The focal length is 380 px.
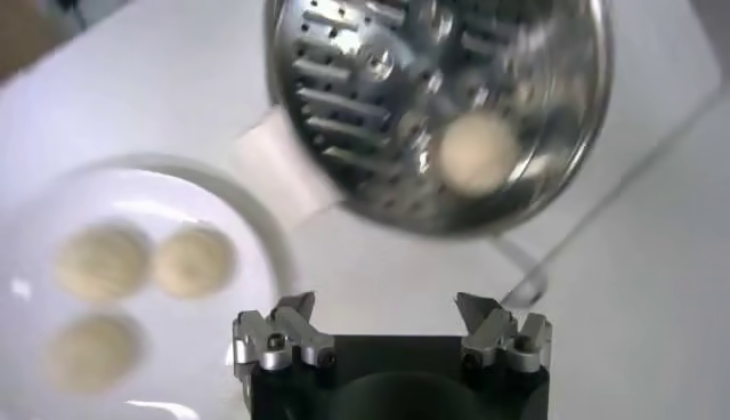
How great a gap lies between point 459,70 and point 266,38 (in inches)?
7.45

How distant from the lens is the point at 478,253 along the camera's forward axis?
1.802 feet

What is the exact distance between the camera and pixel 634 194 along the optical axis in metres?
0.609

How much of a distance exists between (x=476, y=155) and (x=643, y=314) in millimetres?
516

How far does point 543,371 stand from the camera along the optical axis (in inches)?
5.74

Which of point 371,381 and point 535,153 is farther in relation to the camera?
point 535,153

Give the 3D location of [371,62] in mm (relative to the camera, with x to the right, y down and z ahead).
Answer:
(2, -137, 340)

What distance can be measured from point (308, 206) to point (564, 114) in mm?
248

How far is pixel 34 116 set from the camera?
40.7 centimetres

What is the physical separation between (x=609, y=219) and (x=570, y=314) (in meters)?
0.163

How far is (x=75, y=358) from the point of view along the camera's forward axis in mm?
406

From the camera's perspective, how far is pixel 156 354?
17.49 inches

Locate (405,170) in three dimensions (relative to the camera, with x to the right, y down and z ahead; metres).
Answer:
(0.034, -0.041, 0.356)

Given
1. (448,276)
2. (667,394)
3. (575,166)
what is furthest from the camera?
(667,394)

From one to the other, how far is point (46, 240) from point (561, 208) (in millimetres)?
672

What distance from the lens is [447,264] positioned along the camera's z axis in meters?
0.538

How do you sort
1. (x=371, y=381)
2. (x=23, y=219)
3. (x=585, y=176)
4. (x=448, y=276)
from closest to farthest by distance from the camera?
(x=371, y=381) → (x=23, y=219) → (x=448, y=276) → (x=585, y=176)

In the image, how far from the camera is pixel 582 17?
337mm

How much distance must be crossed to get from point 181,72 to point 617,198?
65.6 cm

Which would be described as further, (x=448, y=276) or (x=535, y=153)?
(x=448, y=276)

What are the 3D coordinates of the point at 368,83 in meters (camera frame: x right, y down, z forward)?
(0.000, -0.118, 0.341)

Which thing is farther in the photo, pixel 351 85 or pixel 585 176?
pixel 585 176

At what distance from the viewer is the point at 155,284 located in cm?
44.0
